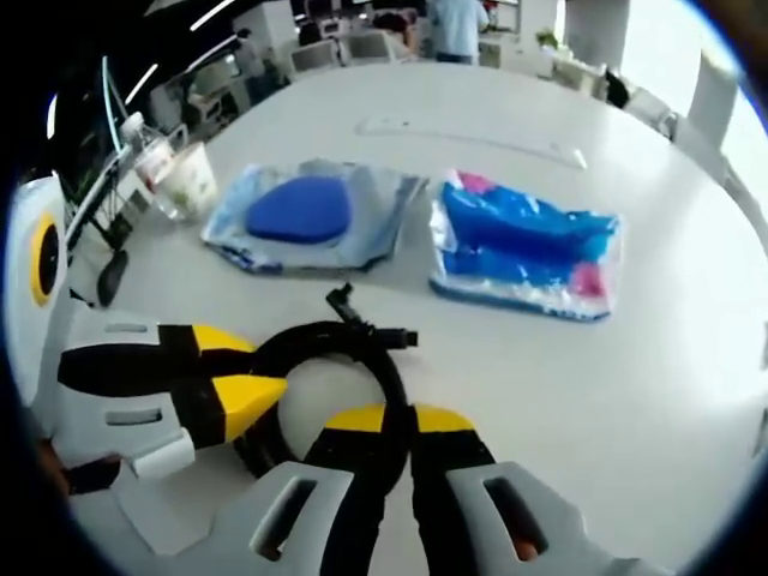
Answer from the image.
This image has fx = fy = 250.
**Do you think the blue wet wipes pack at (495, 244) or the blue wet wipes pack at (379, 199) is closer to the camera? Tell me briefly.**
The blue wet wipes pack at (495, 244) is nearer the lens.

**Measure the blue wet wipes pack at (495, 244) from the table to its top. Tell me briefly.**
It stands 4.2 cm high.

